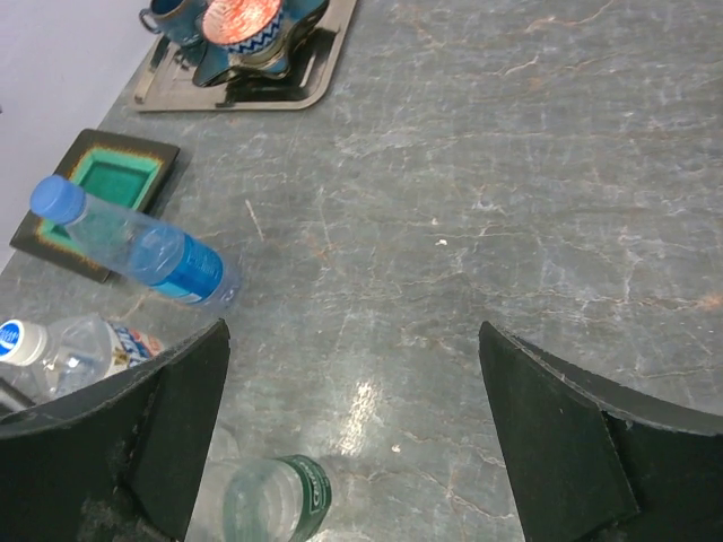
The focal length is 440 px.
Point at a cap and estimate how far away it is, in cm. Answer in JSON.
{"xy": [57, 200], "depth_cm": 31.3}
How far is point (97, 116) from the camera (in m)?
0.756
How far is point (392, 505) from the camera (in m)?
0.377
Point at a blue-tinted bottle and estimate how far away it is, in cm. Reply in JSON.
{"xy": [137, 245], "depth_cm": 37.4}
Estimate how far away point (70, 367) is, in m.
0.334
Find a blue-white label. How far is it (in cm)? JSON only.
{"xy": [197, 276], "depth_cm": 43.1}
